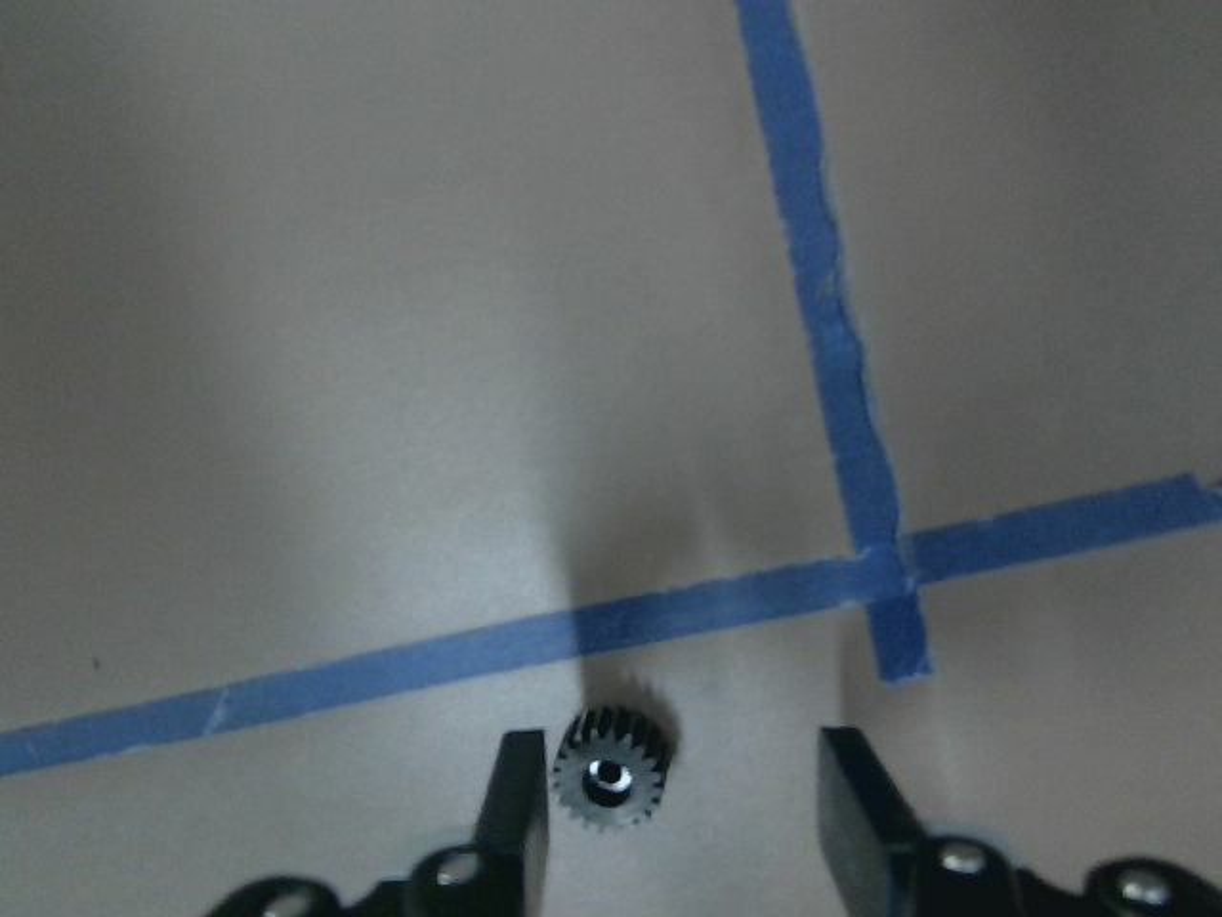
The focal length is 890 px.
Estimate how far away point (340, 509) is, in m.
0.177
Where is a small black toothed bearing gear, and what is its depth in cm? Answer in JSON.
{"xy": [613, 759], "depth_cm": 16.8}
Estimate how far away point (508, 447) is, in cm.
17.1
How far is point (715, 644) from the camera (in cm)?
17.1
